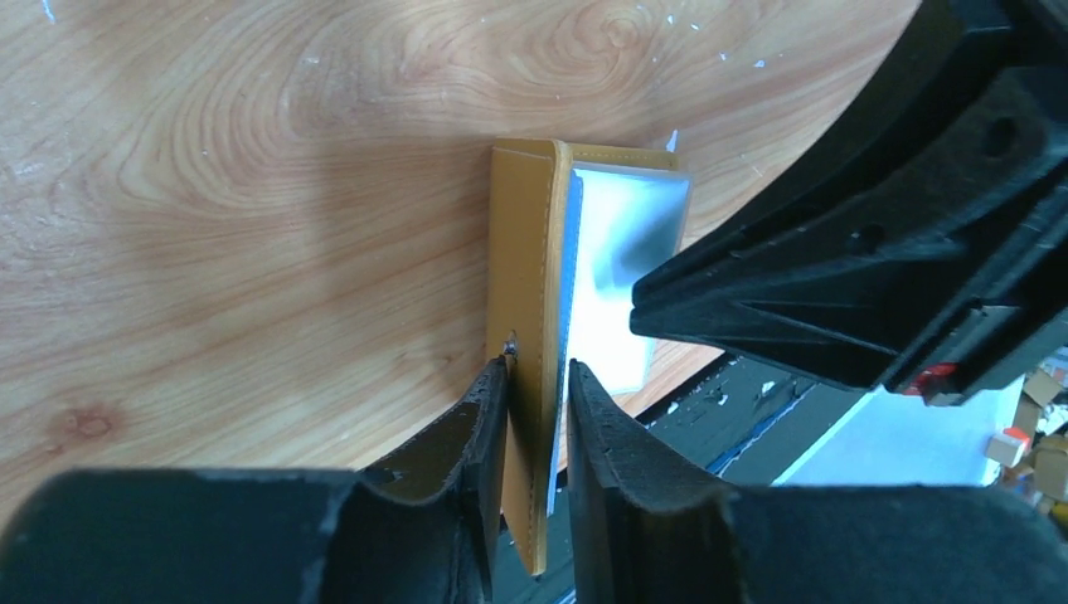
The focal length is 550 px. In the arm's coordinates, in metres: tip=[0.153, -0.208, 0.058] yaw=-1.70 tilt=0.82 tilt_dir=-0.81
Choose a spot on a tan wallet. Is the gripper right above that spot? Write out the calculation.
Tan wallet: at (532, 160)
Where the gripper would land: (456, 322)
Gap right in the image ≈ 0.000 m
Gap up in the image ≈ 0.056 m
Image right, in the arm's axes = (cos(yaw), sin(yaw)) = (cos(-1.70), sin(-1.70)) = (-0.129, -0.992)
Image up, in the arm's axes = (-sin(yaw), cos(yaw)) = (0.992, -0.129)
Move = gap right × image right + gap up × image up = 0.000 × (-0.129, -0.992) + 0.056 × (0.992, -0.129) = (0.056, -0.007) m
New position = tip + move = (0.153, -0.208) + (0.056, -0.007) = (0.209, -0.215) m
Length of the move = √(0.056² + (-0.007)²) = 0.056 m
Lined up (within 0.02 m)? 0.056 ≥ 0.02, so no
